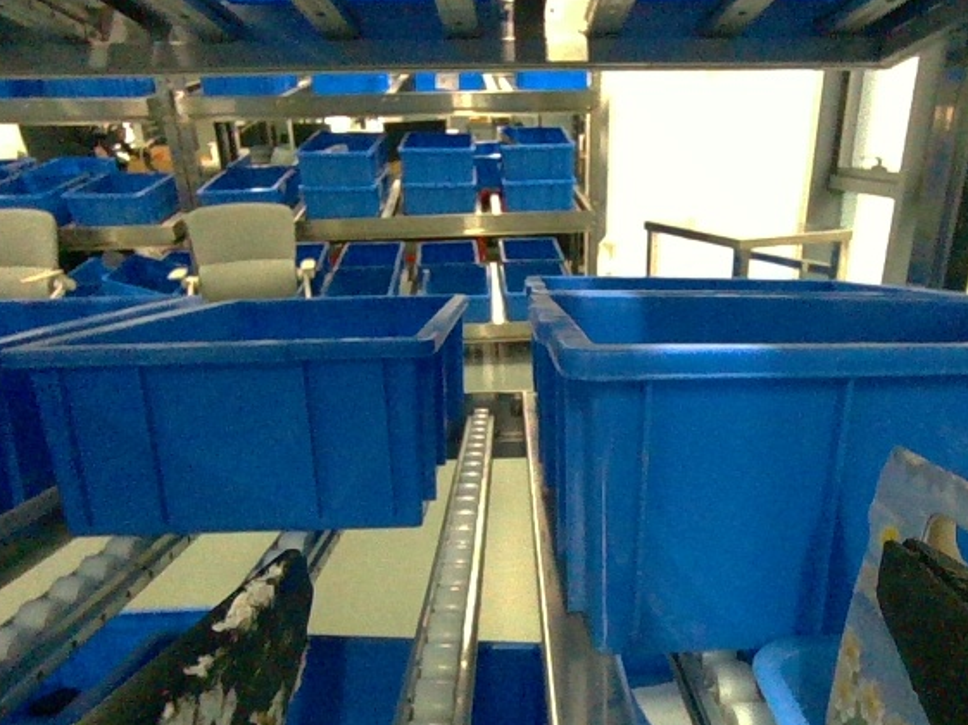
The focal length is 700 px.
[request] Lateral alignment with the conveyor at column 449, row 641: which direction should the gripper move? Format: JSON
[reply] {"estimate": "left"}
[request] Quick check: is the gripper on the right side of the flower-printed bag at column 872, row 712? Format: JSON
[reply] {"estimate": false}
[request] Would a robot that picked up the flower-printed bag at column 872, row 712 and carried it to the conveyor at column 449, row 641 need to move it farther from the camera or closer to the camera? Format: JSON
[reply] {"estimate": "farther"}
